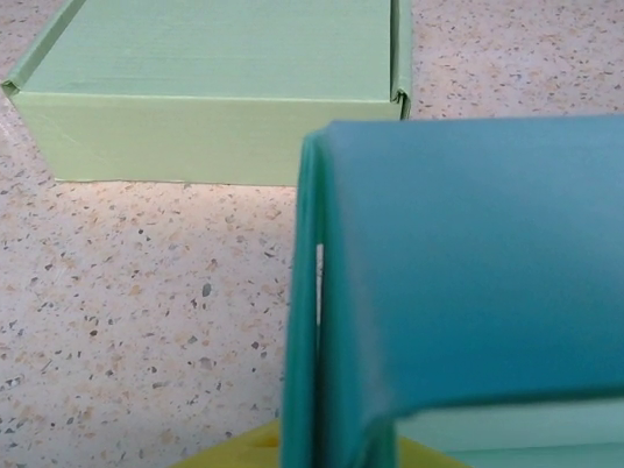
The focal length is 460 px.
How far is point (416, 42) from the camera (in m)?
0.25
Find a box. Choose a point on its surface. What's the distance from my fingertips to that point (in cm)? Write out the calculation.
Where the fingertips would meet: at (321, 445), depth ≈ 9.3 cm
Box: at (133, 90), depth ≈ 16.7 cm
Ahead = object depth − fingertip depth = 16.7 − 9.3 = 7.4 cm
Right of the fingertips ≈ -6.9 cm
Down from the fingertips ≈ -10.4 cm
Total distance = √(ahead² + right² + down²) = √(7.4² + (-6.9)² + (-10.4)²) = 14.5 cm
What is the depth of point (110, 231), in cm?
18.2
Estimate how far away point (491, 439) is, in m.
0.12
